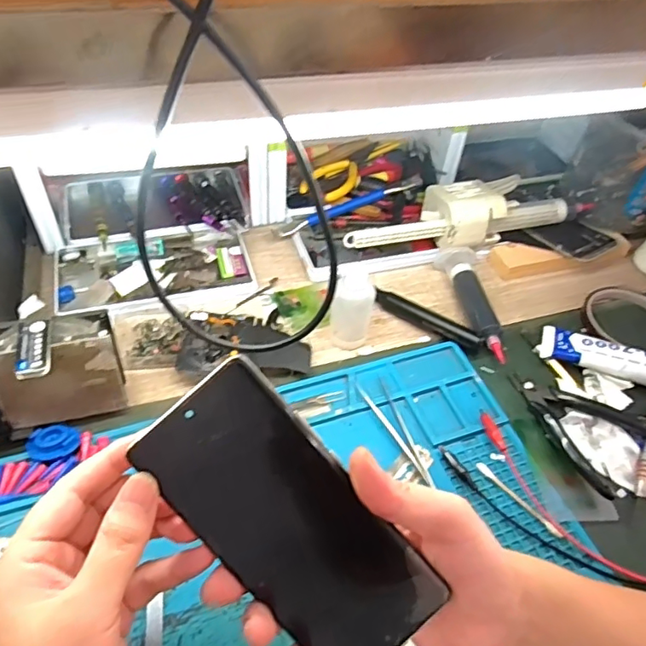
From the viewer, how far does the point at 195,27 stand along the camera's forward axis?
0.687 feet

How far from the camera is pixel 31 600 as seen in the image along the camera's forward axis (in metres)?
0.224

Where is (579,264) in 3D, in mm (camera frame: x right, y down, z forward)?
(263, -60, 551)

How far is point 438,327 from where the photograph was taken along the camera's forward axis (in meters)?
0.487

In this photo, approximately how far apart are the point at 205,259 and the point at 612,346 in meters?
0.382

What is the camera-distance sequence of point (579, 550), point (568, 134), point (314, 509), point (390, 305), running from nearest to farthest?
point (314, 509) < point (579, 550) < point (390, 305) < point (568, 134)

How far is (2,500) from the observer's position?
357mm

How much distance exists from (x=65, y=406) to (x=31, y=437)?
0.100 feet

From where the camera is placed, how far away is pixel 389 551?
0.269 m

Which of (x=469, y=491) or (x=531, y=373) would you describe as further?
(x=531, y=373)

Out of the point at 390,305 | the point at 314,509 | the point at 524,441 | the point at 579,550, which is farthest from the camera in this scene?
the point at 390,305

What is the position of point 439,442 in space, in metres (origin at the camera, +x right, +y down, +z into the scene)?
(0.089, 0.092, 0.410)

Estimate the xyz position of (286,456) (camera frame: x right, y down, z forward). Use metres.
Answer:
(-0.018, 0.066, 0.267)

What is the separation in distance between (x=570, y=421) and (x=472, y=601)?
216mm

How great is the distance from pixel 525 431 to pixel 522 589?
17.4 cm

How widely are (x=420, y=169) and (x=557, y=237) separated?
16.7 centimetres

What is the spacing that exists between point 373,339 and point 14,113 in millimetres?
348

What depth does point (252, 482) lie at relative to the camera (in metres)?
0.265

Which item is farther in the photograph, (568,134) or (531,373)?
(568,134)

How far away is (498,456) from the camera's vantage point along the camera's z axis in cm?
40.8

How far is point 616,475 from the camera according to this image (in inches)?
16.06

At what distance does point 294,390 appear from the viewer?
43.6cm

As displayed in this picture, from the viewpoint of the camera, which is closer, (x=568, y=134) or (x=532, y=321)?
(x=532, y=321)
